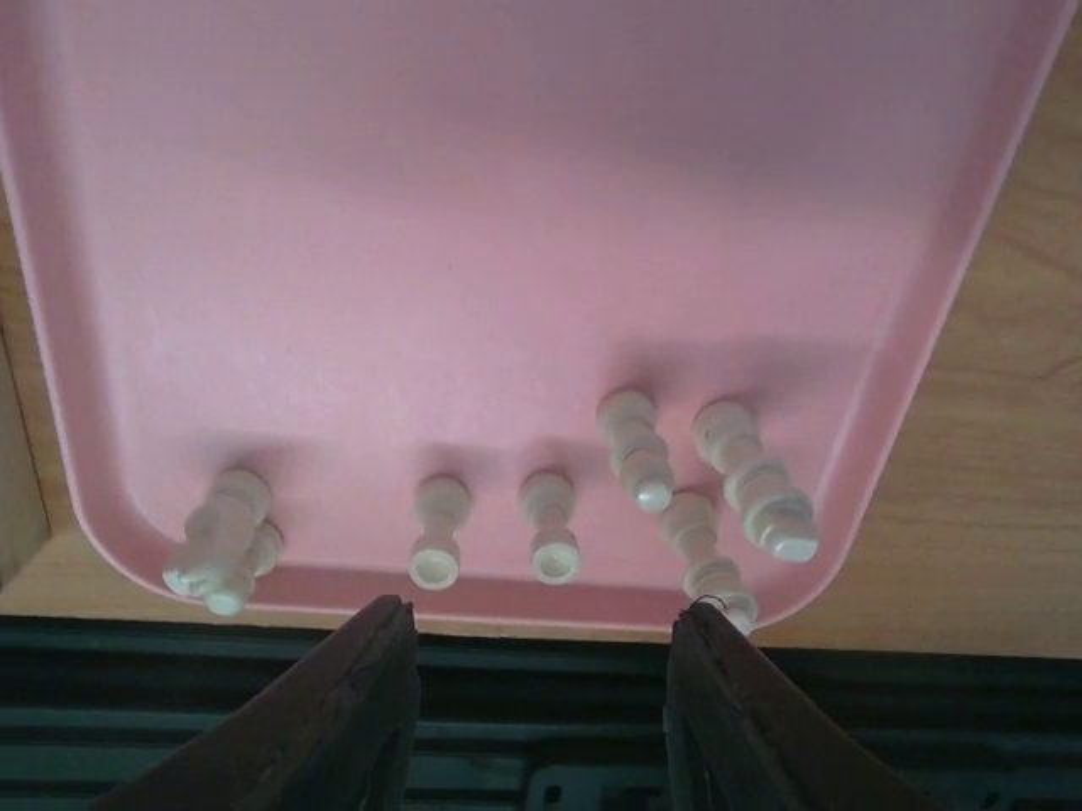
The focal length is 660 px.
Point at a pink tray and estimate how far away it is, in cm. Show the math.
Location: (355, 249)
Endpoints: (34, 314), (945, 314)
Size in pixels = 945 - 34 = 911 px
Physical size ~ 22.3 cm
Distance from the camera = focal length * physical size / size in pixels = 660 * 22.3 / 911 = 16.2 cm
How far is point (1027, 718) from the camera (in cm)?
26.6
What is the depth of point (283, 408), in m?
0.179
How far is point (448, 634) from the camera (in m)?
0.222
